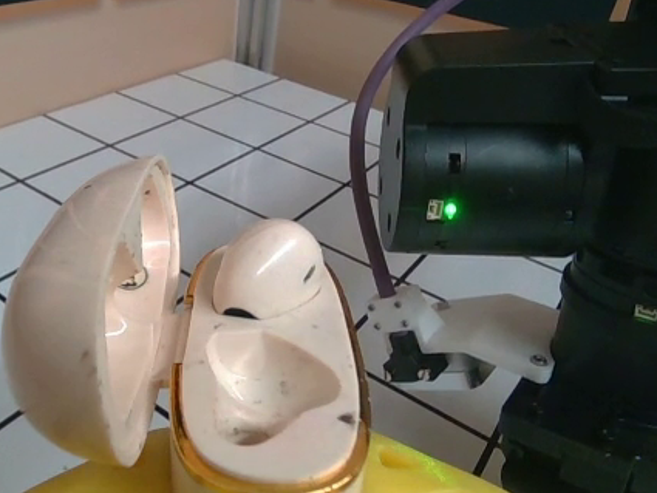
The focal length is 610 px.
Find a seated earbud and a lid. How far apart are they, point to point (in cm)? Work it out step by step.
Seated earbud: pixel (271, 272), depth ~ 8.2 cm
Lid: pixel (88, 328), depth ~ 5.7 cm
Difference in the image plane ~ 1.9 cm
Depth difference = 8.2 - 5.7 = 2.5 cm
Straight-line distance = sqrt(difference in the image plane**2 + depth difference**2) = sqrt(1.9**2 + 2.5**2) = 3.1 cm
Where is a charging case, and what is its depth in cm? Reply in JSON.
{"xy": [268, 393], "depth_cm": 7.3}
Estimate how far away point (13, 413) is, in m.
0.313
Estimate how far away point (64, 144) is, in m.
0.571
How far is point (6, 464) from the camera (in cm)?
28.8
